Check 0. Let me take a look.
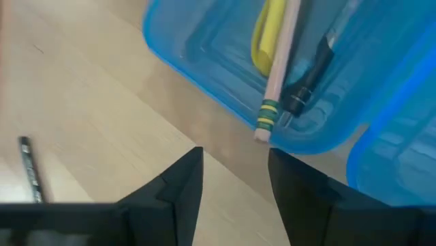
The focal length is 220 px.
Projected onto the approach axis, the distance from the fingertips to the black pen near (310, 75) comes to 39 millimeters.
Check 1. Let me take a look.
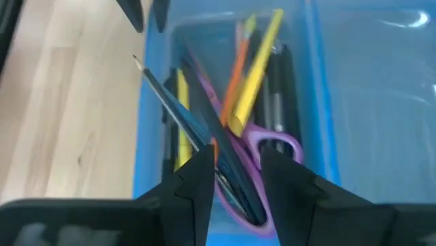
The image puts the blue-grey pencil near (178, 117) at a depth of 167 millimeters.
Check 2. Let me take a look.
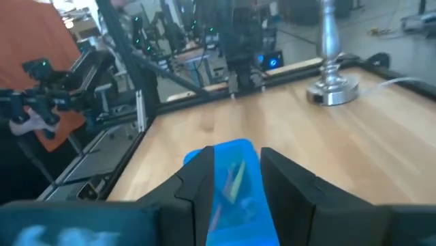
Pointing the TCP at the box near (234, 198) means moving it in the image down.
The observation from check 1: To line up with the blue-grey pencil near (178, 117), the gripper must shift left.
